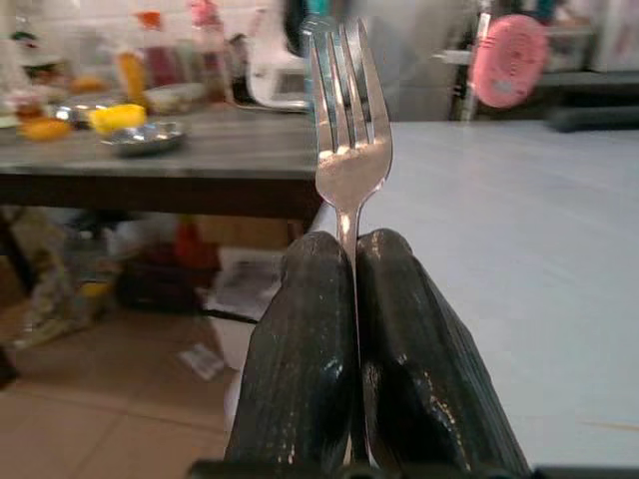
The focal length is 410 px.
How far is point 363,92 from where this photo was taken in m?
0.132

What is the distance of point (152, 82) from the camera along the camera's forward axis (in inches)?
44.85

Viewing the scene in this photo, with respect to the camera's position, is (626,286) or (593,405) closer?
(593,405)

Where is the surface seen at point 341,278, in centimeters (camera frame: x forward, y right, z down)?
(7.4, 0.4, 0.9)

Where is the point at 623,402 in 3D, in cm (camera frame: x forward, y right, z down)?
(18.4, 14.1, 7.9)

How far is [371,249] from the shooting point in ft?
0.282

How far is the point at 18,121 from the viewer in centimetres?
94.1

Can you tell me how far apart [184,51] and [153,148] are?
0.615 meters

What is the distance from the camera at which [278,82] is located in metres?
0.932

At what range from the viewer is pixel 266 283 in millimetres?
1081

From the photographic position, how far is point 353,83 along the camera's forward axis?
13.5 centimetres

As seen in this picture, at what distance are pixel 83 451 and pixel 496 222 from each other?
105.9cm

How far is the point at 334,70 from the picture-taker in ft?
0.451

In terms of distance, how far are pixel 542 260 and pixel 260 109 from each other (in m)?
0.833

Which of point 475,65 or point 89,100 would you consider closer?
point 475,65

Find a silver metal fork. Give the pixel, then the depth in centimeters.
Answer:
(353, 176), 11.9 centimeters

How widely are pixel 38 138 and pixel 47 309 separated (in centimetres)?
67.8

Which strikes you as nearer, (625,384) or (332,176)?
(332,176)
